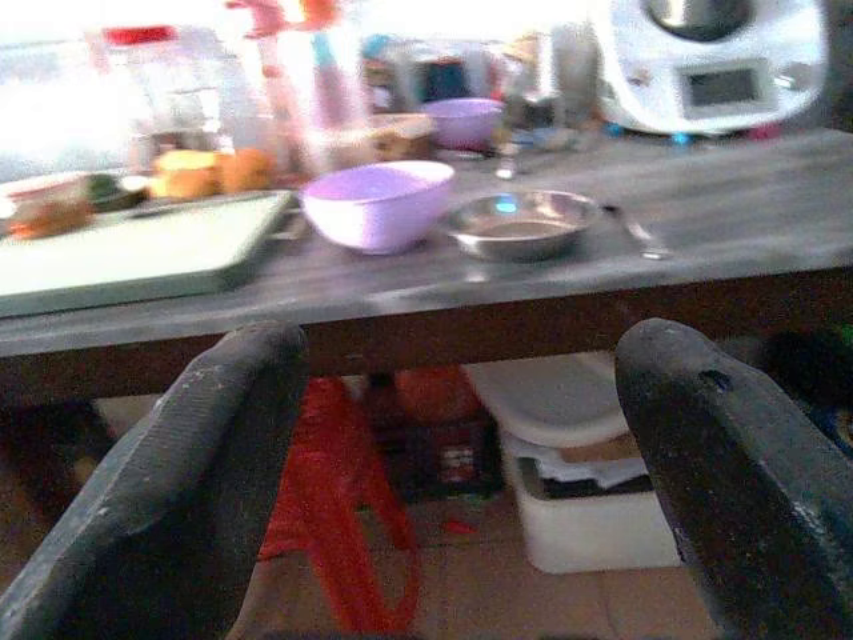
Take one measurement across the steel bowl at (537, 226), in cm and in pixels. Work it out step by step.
Actual span ~ 13.0 cm
Edges: (443, 226), (589, 226)
Apparent span = 589 - 443 = 146 px
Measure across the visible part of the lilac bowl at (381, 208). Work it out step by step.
Actual span ~ 12.4 cm
Edges: (307, 215), (446, 202)
Apparent span = sqrt((446 - 307)**2 + (215 - 202)**2) = 140 px
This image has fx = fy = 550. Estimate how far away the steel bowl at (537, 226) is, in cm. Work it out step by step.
Depth = focal length * actual span / apparent span = 550 * 13.0 / 146 = 49.0 cm
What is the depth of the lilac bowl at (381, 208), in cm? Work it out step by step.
Depth = focal length * actual span / apparent span = 550 * 12.4 / 140 = 48.7 cm
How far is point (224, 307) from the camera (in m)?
0.449
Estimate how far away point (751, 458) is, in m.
0.063
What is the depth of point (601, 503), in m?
0.862
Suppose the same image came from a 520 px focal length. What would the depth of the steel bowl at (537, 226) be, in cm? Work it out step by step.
Depth = focal length * actual span / apparent span = 520 * 13.0 / 146 = 46.3 cm
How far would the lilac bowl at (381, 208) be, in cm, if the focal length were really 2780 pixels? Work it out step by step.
Depth = focal length * actual span / apparent span = 2780 * 12.4 / 140 = 246.2 cm
